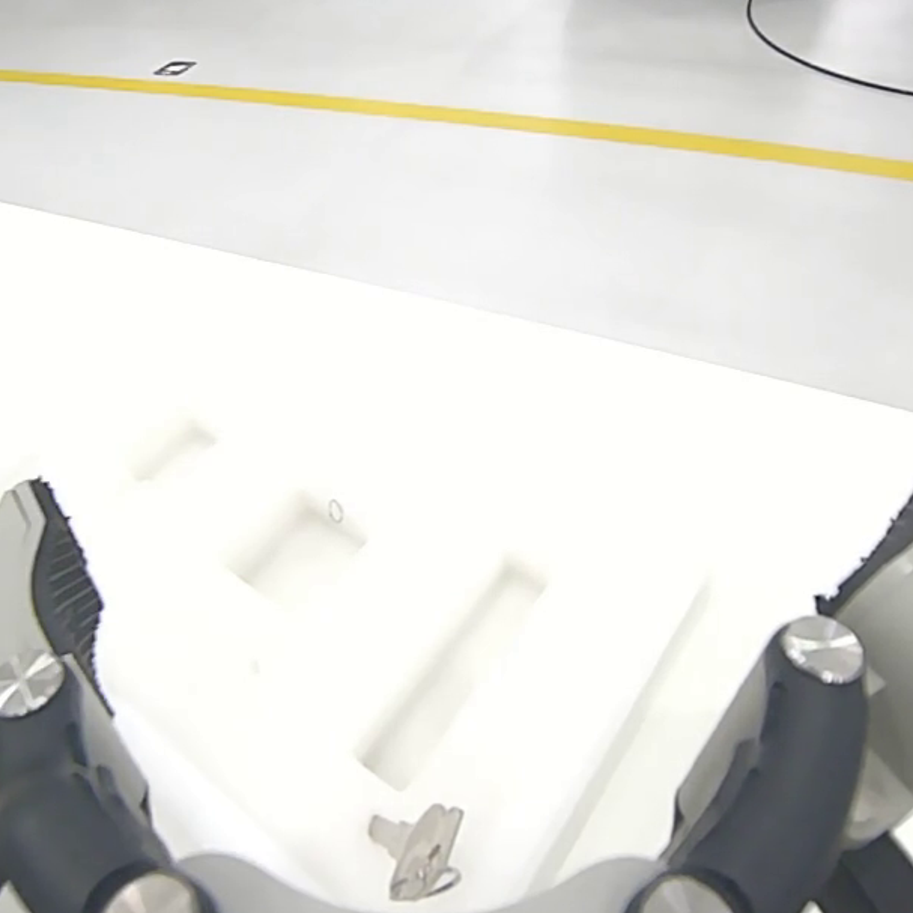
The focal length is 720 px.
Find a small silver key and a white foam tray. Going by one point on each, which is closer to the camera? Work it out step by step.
Small silver key: at (415, 853), depth ≈ 21.6 cm
White foam tray: at (629, 652), depth ≈ 24.7 cm
Comparison: 21.6 < 24.7
Closer: small silver key
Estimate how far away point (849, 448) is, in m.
0.338
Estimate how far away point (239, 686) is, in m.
0.264
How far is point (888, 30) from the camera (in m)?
2.170
